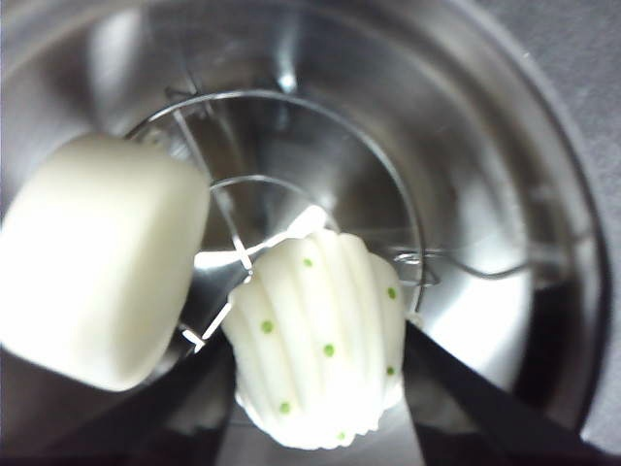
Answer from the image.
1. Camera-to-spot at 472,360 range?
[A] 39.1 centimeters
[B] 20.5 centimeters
[B]
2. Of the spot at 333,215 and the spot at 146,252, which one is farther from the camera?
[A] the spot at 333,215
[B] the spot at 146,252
[A]
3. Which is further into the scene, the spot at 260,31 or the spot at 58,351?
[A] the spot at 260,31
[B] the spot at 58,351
[A]
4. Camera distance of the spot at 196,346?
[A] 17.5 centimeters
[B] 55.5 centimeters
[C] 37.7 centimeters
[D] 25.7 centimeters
[A]
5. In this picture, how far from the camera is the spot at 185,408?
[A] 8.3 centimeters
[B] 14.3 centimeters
[A]
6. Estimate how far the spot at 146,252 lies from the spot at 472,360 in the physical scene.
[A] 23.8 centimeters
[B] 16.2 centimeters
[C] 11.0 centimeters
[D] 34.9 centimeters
[B]
